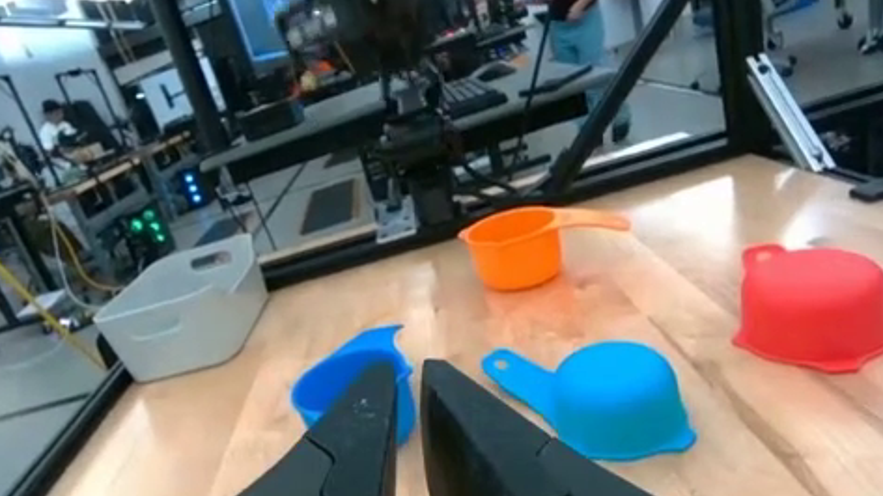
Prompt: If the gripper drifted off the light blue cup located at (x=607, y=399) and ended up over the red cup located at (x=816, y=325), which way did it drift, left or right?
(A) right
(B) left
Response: (A)

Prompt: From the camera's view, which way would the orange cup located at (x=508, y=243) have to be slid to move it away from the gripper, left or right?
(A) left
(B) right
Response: (B)

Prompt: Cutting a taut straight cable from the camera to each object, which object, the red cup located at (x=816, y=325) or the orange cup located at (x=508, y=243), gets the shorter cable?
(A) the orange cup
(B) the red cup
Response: (B)

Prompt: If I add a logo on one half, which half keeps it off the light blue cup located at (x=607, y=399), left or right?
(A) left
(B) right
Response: (A)

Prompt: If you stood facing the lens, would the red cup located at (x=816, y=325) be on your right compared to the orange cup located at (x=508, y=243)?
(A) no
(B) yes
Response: (A)

